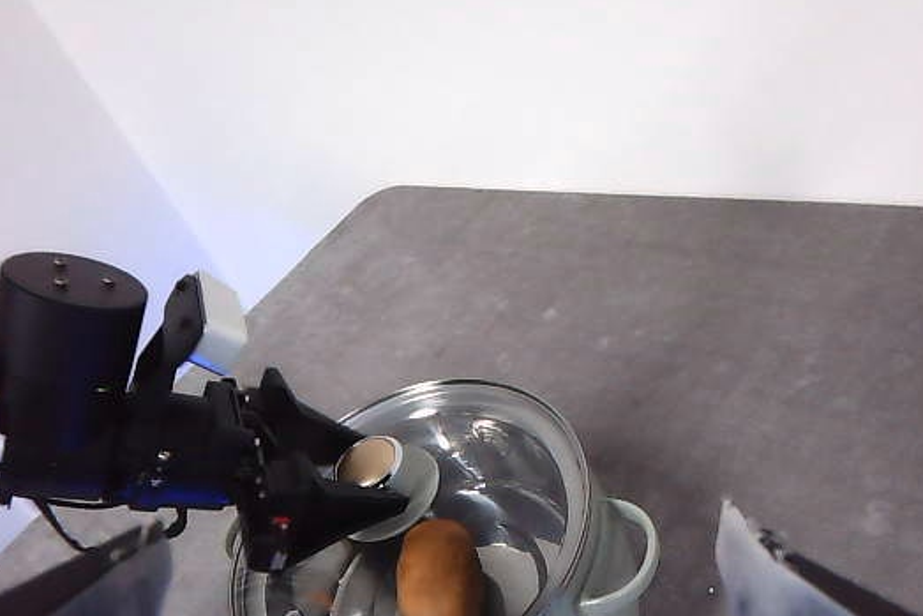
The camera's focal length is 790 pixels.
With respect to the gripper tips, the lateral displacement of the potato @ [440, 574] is 6 mm to the left.
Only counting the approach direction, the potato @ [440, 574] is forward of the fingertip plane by 298 mm.
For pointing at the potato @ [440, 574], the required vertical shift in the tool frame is down.
